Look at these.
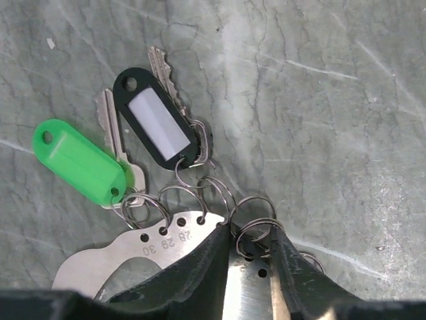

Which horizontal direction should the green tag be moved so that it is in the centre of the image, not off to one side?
right
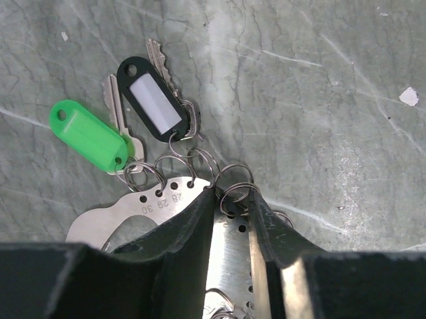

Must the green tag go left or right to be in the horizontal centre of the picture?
right
